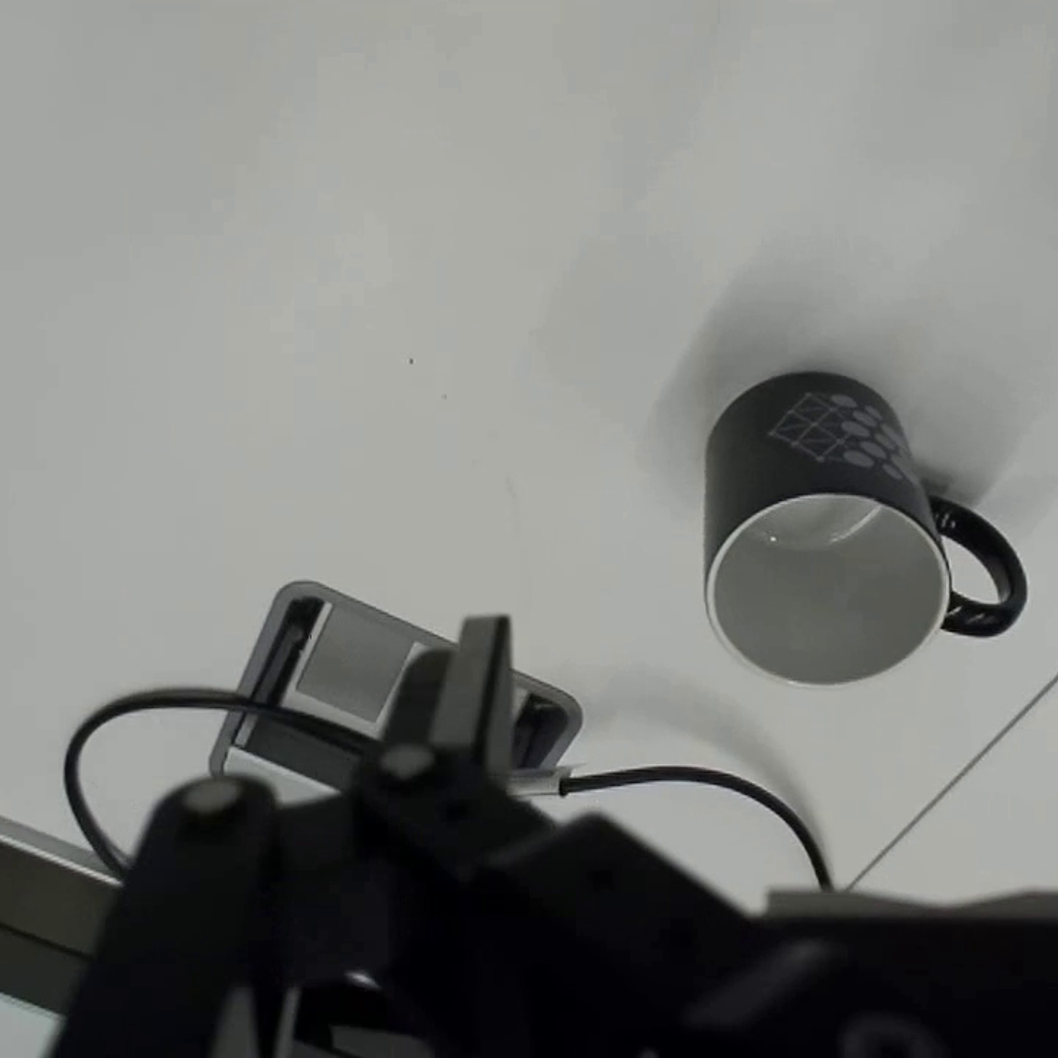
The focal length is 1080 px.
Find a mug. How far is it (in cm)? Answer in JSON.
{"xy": [830, 597], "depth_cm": 43.7}
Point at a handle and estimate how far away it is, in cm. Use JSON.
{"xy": [974, 619], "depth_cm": 39.6}
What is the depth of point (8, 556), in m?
0.525
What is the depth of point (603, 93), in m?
0.388
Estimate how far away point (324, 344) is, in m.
0.450
